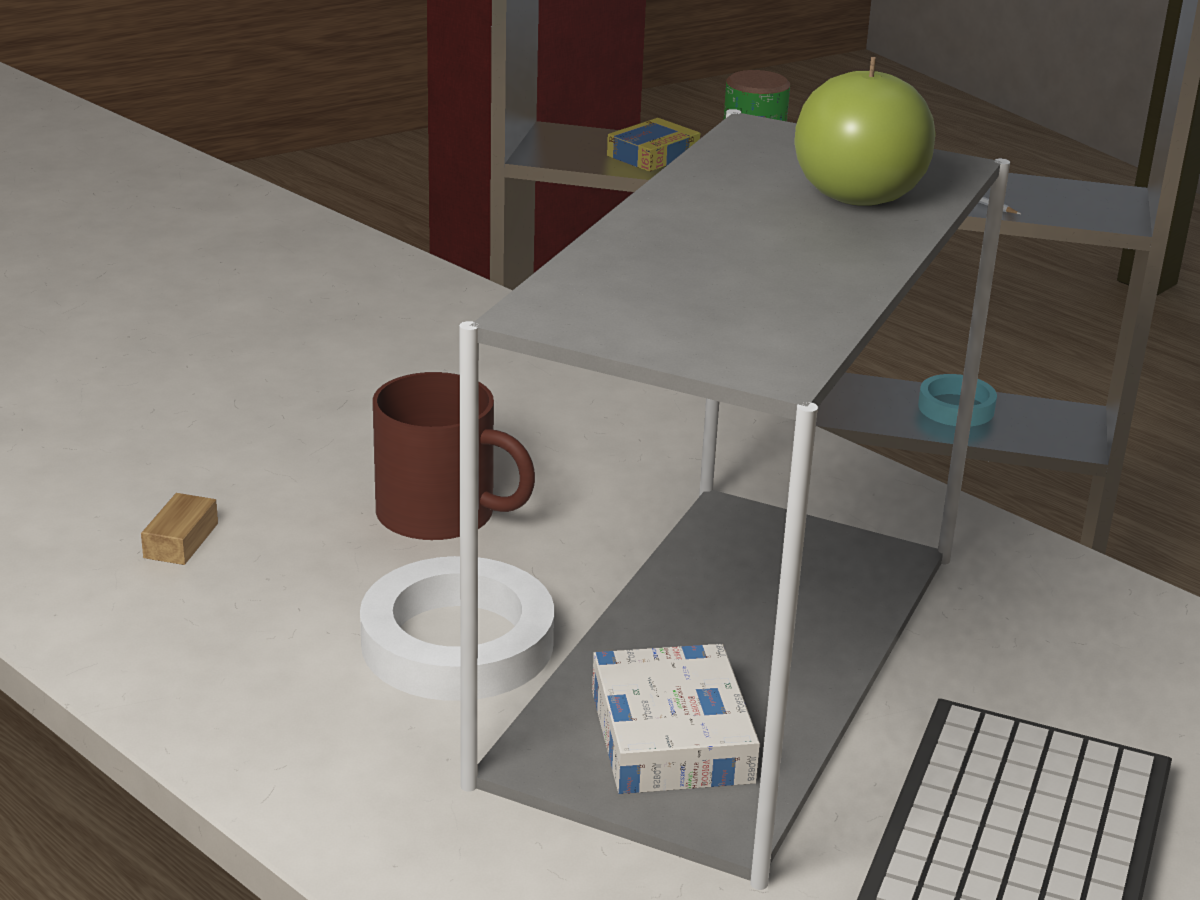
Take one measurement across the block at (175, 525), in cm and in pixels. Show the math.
Real span ≈ 3.4 cm
Opposite edges: (159, 512), (200, 545)
Apparent span = √((200 − 159)² + (545 − 512)²) = 53 px
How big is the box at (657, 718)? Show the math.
Real span ≈ 7.9 cm
Opposite edges: (600, 723), (747, 712)
Apparent span = √((747 − 600)² + (723 − 712)²) = 147 px
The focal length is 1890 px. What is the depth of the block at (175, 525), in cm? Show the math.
Distance = focal length × real span / apparent span = 1890 × 3.4 / 53 = 121.2 cm
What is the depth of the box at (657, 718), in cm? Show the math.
Distance = focal length × real span / apparent span = 1890 × 7.9 / 147 = 101.6 cm
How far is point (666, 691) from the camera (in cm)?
102.7
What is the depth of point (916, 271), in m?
0.948
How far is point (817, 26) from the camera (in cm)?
451.8
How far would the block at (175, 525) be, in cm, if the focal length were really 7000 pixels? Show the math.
Distance = focal length × real span / apparent span = 7000 × 3.4 / 53 = 449.1 cm
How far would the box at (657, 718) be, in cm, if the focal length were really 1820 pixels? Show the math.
Distance = focal length × real span / apparent span = 1820 × 7.9 / 147 = 97.8 cm
